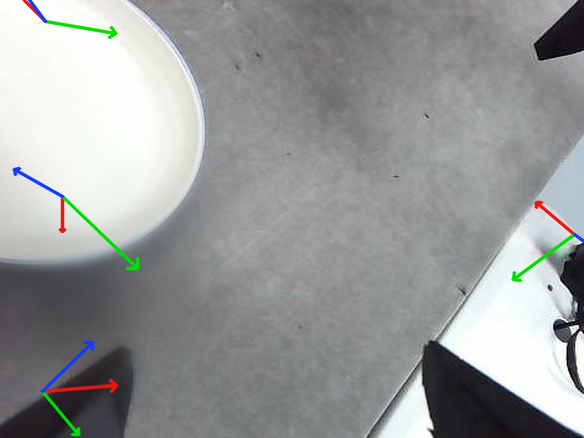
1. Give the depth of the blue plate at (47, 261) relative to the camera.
11.3in.
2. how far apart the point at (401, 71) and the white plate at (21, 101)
12.9in.
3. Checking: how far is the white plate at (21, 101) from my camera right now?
13.5in.
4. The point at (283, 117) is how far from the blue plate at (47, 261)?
8.5in.
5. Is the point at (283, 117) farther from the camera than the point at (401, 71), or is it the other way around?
The point at (401, 71).
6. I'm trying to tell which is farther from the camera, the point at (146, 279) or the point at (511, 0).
The point at (511, 0).
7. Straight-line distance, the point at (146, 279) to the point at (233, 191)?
3.5in.
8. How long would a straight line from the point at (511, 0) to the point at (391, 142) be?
11.9in.
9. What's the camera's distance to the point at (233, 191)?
15.5in.
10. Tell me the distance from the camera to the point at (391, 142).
19.0in.
